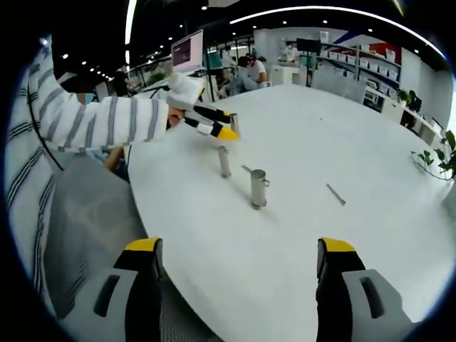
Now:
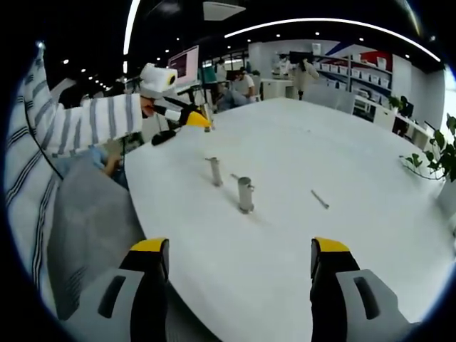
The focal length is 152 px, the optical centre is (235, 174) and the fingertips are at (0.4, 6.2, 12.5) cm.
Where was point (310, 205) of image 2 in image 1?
[325, 201]
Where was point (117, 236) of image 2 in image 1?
[116, 233]
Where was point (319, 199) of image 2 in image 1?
[336, 194]
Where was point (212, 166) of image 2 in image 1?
[220, 155]
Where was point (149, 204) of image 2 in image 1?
[151, 197]
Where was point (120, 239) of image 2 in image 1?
[119, 234]
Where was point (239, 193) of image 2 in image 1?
[252, 187]
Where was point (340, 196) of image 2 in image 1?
[355, 192]
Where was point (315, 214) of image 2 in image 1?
[330, 211]
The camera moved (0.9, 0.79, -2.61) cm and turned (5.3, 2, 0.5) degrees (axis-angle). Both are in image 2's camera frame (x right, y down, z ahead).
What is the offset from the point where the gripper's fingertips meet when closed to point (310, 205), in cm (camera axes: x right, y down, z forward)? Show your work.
Same point in image 1: (325, 201)
Lens distortion: too large to triangulate
Depth by eye ≈ 24.5 cm
Right of the camera ≈ 13.5 cm
Down from the camera ≈ 5.7 cm
From the fingertips = (right, down, depth) - fingertips = (13.5, 5.7, 24.5) - (0.4, 6.2, 12.5) = (13.1, -0.5, 12.0) cm
Would closing now pinch that exact spot? no
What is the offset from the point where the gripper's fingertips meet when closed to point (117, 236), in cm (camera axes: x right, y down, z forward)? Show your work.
Same point in image 1: (116, 233)
Lens distortion: noticeable, but triangulation still works here
With the camera's turn undone = (116, 233) rotated by (-5.3, -2, -0.5) degrees = (102, 253)
Parallax in y = 253 - 236 = 17 px
Pixels from centre = 253 - 174 = 79 px
Depth = (focal length × move down - pixels from centre × move ahead) / parallax = (152 × 0.79 - 79 × (-2.61)) / 17 = (120.08 - (-206.19)) / 17 = 326.27 / 17 = 19.2 cm
Right of the camera ≈ -21.2 cm
Down from the camera ≈ 11.3 cm
From the fingertips = (right, down, depth) - fingertips = (-21.2, 11.3, 19.2) - (0.4, 6.2, 12.5) = (-21.6, 5.1, 6.7) cm
Would closing now pinch that exact spot? no
